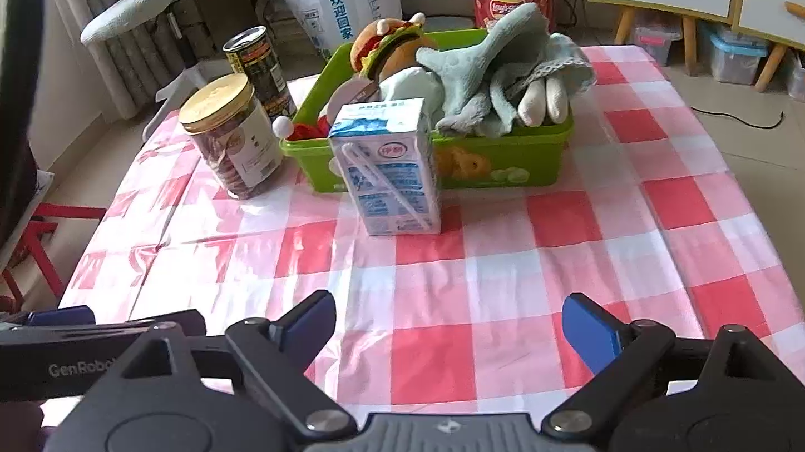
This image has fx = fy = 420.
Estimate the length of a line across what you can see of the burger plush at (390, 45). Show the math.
Physical size ≈ 7.4 cm
Opposite edges: (351, 64), (421, 30)
Apparent size = sqrt((421 - 351)^2 + (64 - 30)^2) = 78 px
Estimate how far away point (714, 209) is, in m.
0.312
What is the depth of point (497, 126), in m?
0.311
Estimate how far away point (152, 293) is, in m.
0.334
